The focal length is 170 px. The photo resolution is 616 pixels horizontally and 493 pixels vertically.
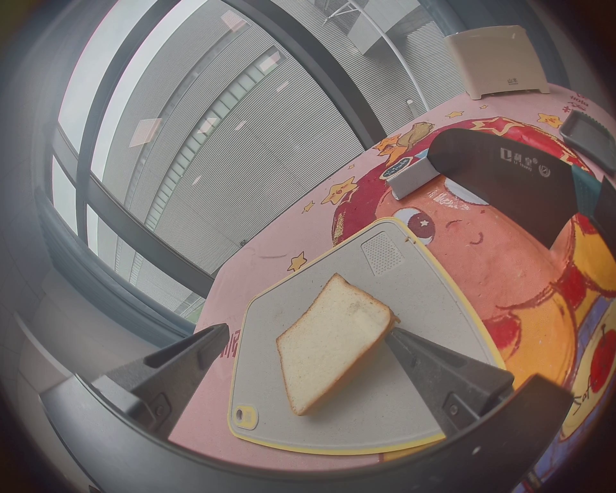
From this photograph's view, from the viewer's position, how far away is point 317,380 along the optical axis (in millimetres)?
102

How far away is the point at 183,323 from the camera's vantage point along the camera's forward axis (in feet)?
4.220

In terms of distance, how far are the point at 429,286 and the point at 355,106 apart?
667 mm

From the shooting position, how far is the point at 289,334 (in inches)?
5.91

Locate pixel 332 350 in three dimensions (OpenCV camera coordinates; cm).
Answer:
(1.9, 7.8, 11.2)

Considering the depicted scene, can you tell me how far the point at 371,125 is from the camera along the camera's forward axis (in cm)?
53.0

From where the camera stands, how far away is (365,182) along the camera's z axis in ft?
0.890

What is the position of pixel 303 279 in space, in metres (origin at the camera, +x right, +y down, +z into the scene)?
(-0.005, 0.043, 0.212)

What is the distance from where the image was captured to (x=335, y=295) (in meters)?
0.146

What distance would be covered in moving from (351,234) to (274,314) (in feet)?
0.470

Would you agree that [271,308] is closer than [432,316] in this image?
No

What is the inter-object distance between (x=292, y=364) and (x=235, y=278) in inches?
12.39

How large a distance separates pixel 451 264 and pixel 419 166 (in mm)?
124

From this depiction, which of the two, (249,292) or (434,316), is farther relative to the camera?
(249,292)

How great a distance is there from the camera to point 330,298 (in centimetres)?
14.7

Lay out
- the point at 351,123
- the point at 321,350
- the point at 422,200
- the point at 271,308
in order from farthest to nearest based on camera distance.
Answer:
the point at 351,123
the point at 271,308
the point at 422,200
the point at 321,350

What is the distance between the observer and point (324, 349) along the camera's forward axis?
11.6cm

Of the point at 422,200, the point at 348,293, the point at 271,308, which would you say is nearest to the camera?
the point at 348,293

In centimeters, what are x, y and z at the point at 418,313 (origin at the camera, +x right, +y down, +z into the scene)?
(7.8, 4.7, 10.0)

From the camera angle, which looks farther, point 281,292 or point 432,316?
point 281,292

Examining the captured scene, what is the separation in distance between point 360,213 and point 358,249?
0.228 feet

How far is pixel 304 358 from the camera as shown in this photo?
0.401ft

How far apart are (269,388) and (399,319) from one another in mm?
139
